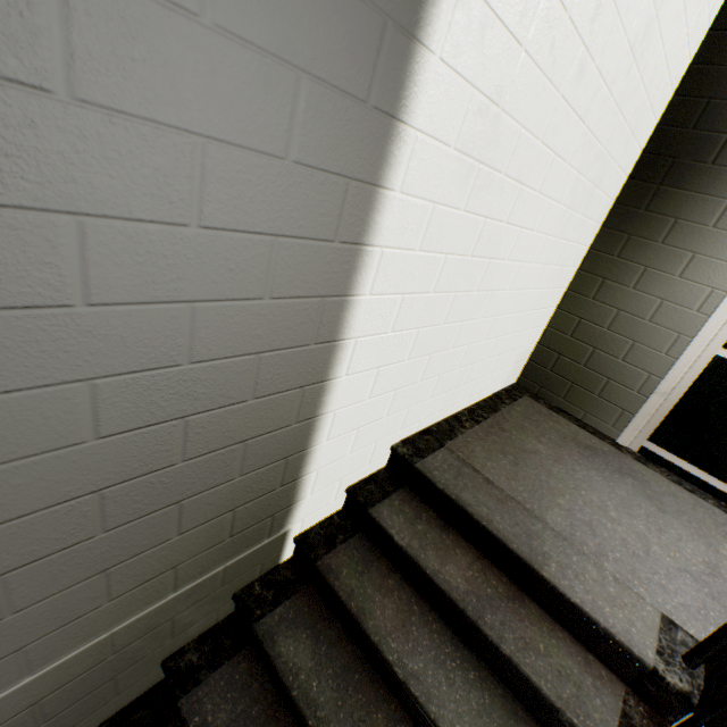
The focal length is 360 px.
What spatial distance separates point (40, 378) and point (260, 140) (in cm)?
64

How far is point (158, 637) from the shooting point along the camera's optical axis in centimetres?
143

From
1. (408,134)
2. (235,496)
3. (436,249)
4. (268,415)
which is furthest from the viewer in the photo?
(436,249)

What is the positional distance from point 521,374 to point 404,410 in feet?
6.02

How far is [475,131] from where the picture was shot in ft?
3.97

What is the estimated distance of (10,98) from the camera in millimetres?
502

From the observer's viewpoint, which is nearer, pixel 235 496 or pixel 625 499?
pixel 235 496

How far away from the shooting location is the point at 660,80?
82.9 inches

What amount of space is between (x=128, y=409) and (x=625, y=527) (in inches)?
95.8

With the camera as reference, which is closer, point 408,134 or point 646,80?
point 408,134

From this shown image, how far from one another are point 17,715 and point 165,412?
1.11 meters

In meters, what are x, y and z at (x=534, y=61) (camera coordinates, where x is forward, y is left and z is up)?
(1.24, -0.58, 1.03)

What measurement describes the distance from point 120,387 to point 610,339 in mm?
3179

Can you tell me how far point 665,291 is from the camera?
2551 mm

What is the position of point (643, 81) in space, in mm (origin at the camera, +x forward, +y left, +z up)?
(1947, -1500, 1512)

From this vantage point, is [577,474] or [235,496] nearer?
[235,496]

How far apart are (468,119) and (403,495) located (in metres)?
1.73

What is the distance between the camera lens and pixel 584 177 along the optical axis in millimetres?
2057

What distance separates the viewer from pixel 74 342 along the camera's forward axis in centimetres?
71

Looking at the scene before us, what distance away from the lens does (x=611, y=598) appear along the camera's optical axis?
5.16 ft

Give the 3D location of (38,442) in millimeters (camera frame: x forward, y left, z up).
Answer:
(754, 675, -164)

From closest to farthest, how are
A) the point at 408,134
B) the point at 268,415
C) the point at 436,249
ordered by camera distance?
the point at 408,134
the point at 268,415
the point at 436,249

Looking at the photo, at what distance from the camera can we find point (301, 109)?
0.78m
